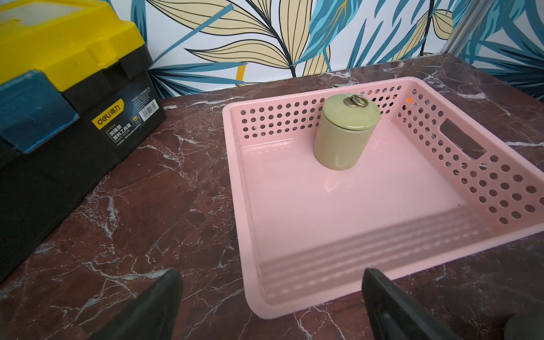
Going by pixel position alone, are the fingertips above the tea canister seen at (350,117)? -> No.
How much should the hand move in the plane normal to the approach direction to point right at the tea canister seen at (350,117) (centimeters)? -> The gripper should go 10.5 centimeters to the right and 3.1 centimeters up.
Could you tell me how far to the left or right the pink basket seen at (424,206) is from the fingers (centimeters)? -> Around 22.4 centimeters to the right.
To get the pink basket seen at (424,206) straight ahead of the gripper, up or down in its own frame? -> For pointing at the pink basket seen at (424,206), the required vertical shift in the gripper's own frame is down.
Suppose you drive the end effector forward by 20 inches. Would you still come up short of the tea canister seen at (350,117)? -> no
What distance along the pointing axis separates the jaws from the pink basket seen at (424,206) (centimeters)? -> Around 16.4 centimeters forward.
